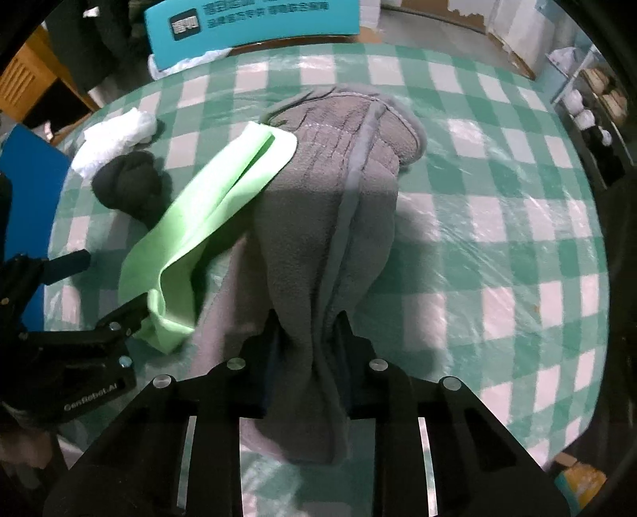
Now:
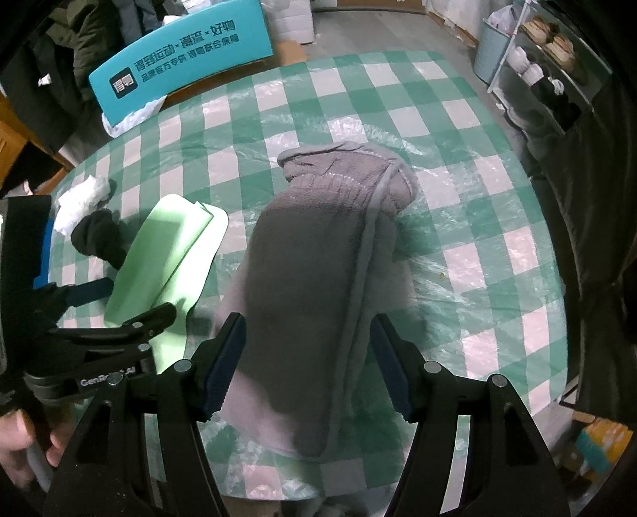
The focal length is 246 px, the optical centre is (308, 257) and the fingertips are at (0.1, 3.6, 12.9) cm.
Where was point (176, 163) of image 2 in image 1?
[256, 115]
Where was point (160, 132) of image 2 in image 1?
[237, 75]
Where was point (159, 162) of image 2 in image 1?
[231, 109]
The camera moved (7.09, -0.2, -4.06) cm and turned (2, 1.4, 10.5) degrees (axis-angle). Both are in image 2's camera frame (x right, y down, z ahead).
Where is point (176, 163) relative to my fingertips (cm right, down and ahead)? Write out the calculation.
In image 1: (256, 115)
Lens distortion: too large to triangulate
Estimated depth: about 21.6 cm
Right of the camera: about -13.7 cm
Down from the camera: about -9.8 cm
Offset = (right, down, depth) - fingertips = (-13.7, -9.8, 21.6) - (0.1, 3.6, 12.9) = (-13.8, -13.4, 8.7) cm
Is that point where the fingertips would close? no
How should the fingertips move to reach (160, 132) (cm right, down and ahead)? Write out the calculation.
In image 1: (237, 75)
Lens distortion: too large to triangulate
Estimated depth: about 21.9 cm
Right of the camera: about -17.1 cm
Down from the camera: about -14.5 cm
Offset = (right, down, depth) - fingertips = (-17.1, -14.5, 21.9) - (0.1, 3.6, 12.9) = (-17.2, -18.1, 9.0) cm
Is that point where the fingertips would close? no
